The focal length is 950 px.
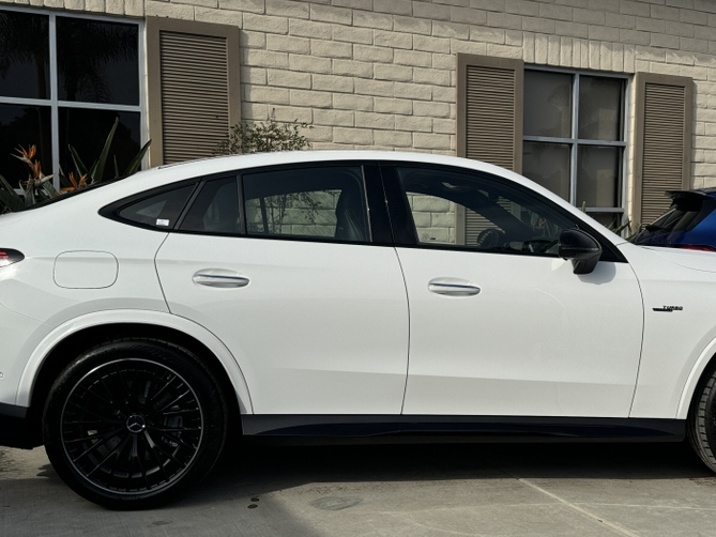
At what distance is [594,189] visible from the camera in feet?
35.1

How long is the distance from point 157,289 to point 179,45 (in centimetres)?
473

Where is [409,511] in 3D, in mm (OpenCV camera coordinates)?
(236, 1122, 4336)

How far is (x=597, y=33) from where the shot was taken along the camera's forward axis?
10.4 m

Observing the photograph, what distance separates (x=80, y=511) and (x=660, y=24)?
28.9 ft

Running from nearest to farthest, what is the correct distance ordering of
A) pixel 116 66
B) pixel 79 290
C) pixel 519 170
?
pixel 79 290 → pixel 116 66 → pixel 519 170

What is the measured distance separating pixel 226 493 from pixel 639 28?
315 inches

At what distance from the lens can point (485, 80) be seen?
9.77m

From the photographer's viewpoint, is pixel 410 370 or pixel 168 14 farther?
pixel 168 14

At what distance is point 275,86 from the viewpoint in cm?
888

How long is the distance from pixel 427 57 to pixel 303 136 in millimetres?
1579

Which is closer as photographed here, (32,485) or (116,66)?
(32,485)

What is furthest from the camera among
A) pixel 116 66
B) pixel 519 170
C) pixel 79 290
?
pixel 519 170

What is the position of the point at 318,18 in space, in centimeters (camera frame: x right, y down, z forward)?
(-36, -232, 901)

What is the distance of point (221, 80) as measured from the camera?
28.5 feet

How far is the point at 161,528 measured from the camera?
4120mm

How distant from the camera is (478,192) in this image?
4.78 m

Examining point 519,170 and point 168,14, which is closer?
point 168,14

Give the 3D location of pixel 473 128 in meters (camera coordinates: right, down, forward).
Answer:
(1.18, -1.43, 9.75)

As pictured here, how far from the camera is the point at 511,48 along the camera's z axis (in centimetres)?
992

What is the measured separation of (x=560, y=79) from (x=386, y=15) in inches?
88.9

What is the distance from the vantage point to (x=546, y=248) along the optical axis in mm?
4649

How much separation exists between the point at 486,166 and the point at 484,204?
0.68ft
